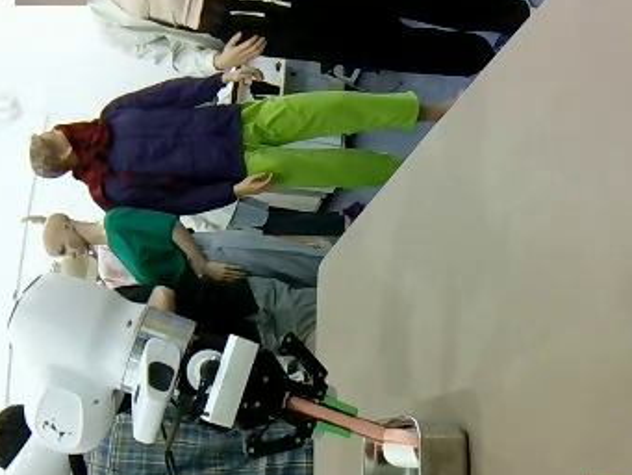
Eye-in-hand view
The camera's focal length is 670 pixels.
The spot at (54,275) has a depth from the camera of 62.8 centimeters.
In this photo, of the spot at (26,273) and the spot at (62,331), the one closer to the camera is the spot at (62,331).
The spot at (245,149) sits 280.1 centimeters from the camera.
